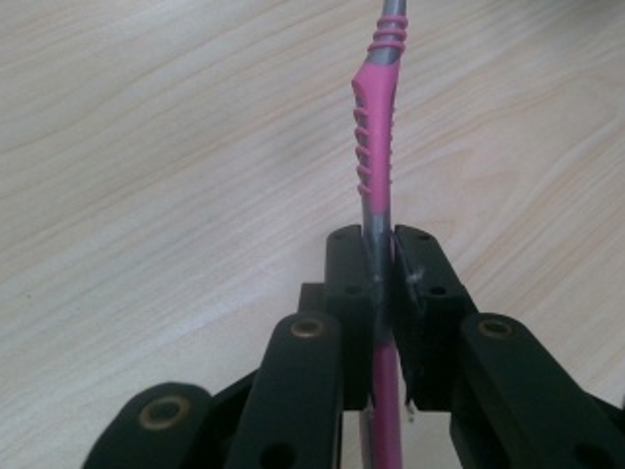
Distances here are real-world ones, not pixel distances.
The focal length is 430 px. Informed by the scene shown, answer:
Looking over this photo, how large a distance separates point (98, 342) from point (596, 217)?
8.53 inches

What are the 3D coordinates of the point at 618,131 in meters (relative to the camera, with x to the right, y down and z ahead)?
(0.155, -0.052, 0.204)

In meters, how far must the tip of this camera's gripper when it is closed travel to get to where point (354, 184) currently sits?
0.076

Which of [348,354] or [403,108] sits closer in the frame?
[348,354]

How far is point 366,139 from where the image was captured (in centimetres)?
8.7

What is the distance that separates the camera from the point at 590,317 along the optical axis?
17.4cm

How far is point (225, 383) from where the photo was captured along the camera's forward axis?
0.511 feet

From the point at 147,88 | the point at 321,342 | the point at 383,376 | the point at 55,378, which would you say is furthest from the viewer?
the point at 147,88

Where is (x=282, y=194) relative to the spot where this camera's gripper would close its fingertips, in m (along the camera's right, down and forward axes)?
(-0.029, -0.024, 0.066)

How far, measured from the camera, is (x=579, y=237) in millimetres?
185

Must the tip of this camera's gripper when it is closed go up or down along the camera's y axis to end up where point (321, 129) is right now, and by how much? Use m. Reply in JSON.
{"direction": "up", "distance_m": 0.054}

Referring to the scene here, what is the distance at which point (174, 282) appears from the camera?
0.541 feet

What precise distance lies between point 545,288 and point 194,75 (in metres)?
0.180

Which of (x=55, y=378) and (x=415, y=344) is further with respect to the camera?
(x=55, y=378)

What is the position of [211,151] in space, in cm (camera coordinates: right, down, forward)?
(-4.2, -3.5, 18.2)

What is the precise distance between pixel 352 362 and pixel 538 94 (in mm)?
193

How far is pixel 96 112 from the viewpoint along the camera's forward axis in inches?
7.19

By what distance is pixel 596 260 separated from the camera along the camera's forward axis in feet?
0.599

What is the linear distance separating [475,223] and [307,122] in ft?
0.285

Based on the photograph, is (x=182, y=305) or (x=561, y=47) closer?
(x=182, y=305)

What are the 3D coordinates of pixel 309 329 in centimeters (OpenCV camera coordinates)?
(0.0, 1.5, 6.9)

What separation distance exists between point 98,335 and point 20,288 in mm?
33

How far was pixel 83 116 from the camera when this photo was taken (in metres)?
0.181

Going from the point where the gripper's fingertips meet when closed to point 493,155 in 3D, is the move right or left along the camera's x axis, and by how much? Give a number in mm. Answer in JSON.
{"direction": "right", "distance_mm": 68}

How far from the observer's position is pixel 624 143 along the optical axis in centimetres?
20.3

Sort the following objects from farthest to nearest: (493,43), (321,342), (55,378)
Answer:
(493,43) > (55,378) > (321,342)

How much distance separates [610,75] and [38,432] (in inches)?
11.83
